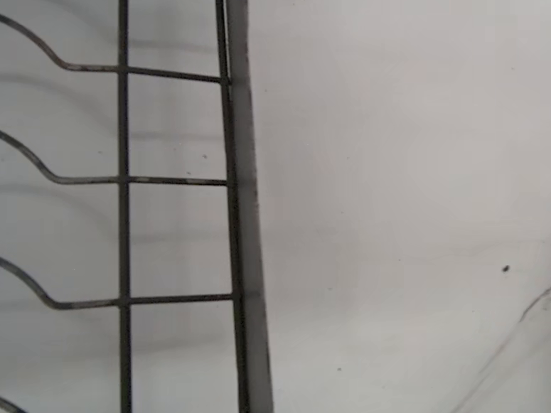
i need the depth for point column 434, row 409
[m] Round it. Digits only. 0.18
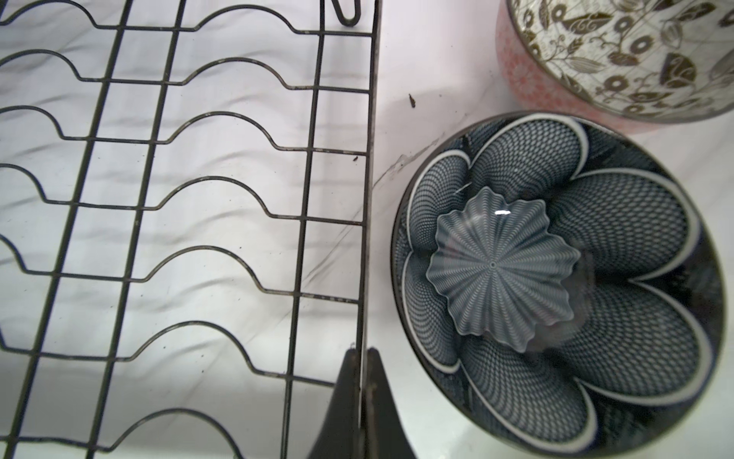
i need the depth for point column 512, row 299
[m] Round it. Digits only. 0.13
